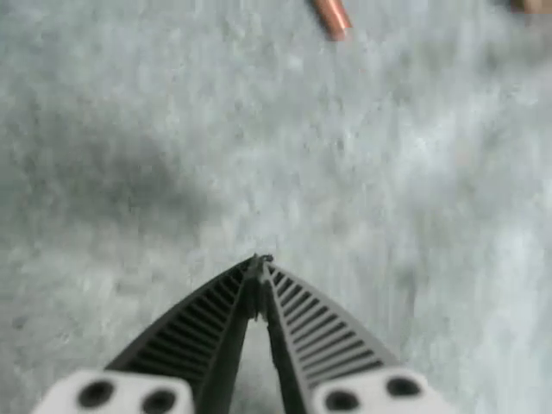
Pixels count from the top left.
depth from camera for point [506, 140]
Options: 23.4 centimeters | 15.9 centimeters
15.9 centimeters
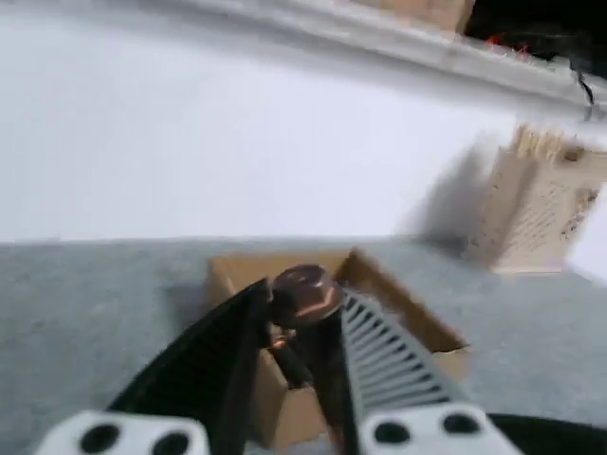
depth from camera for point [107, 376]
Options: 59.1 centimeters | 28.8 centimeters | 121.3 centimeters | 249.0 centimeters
28.8 centimeters
